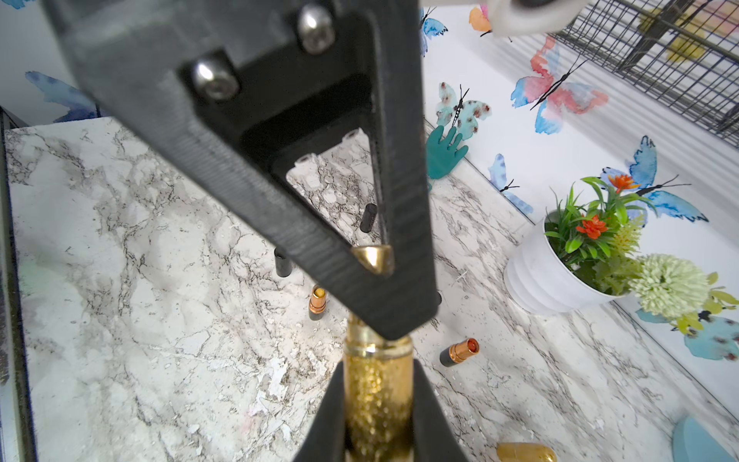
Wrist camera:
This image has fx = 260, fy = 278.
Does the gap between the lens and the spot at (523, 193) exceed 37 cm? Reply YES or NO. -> YES
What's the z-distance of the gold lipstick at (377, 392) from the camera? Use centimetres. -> 6.7 cm
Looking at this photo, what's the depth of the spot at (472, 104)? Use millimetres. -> 587 mm
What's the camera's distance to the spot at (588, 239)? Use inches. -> 12.1 in
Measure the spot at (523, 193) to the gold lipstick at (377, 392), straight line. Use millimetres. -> 606 mm
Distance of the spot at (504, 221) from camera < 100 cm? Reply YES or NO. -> YES
